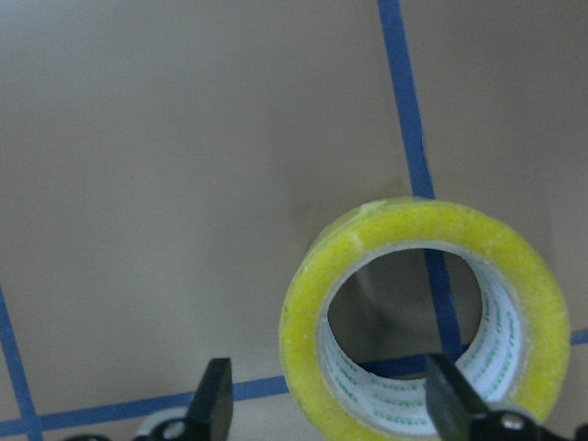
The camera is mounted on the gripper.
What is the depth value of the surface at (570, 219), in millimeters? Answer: Approximately 199mm
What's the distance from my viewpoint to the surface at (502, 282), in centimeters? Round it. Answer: Approximately 16cm
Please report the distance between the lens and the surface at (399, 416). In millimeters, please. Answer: Approximately 186mm
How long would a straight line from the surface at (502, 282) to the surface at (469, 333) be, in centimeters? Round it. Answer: Approximately 6cm
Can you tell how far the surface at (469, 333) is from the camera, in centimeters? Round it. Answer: Approximately 21cm
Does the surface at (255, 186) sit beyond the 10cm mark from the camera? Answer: Yep
